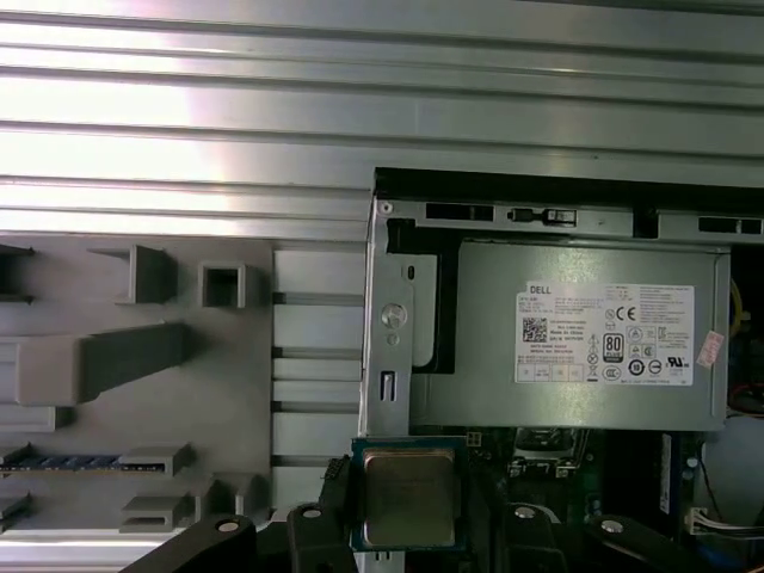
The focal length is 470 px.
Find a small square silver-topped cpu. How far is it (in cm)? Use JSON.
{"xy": [410, 498], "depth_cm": 14.6}
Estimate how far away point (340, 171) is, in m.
0.352
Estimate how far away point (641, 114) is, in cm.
36.4
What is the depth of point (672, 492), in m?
0.315
